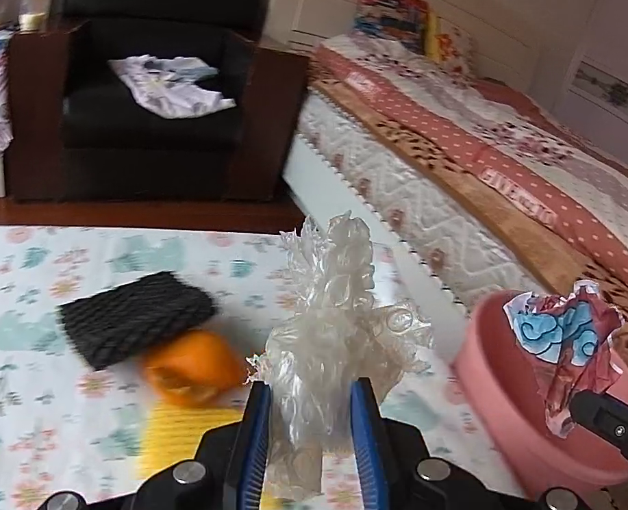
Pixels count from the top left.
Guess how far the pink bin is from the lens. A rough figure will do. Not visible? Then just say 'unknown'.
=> 0.26 metres
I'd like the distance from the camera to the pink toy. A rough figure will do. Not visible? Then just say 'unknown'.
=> unknown
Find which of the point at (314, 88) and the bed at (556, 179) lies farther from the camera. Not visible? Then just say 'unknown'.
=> the point at (314, 88)
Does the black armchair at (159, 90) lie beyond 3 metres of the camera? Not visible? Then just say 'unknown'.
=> no
